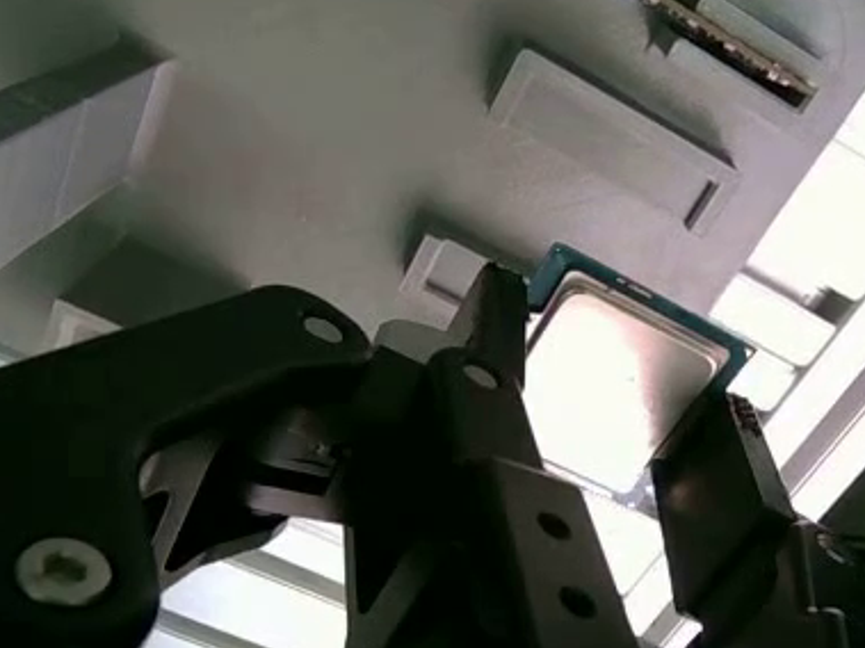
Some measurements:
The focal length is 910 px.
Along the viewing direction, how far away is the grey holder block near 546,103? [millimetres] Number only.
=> 200
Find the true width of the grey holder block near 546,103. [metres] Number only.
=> 0.017
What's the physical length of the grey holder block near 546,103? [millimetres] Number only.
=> 58
